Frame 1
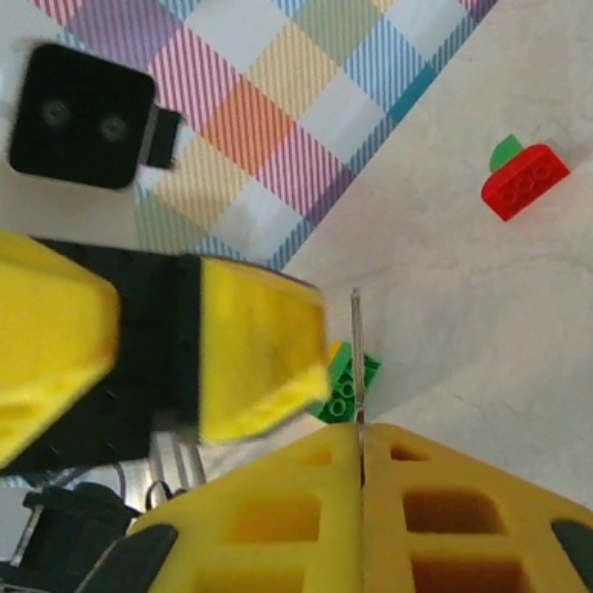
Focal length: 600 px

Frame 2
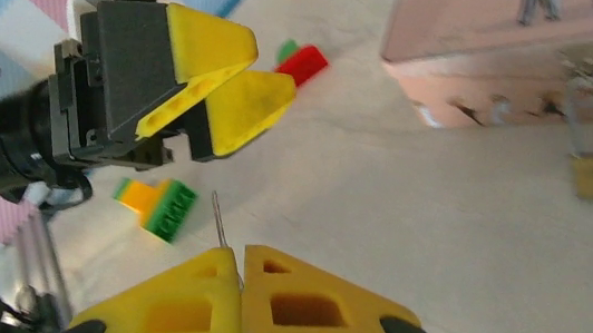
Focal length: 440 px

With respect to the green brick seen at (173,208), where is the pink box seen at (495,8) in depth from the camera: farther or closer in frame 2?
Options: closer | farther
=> closer
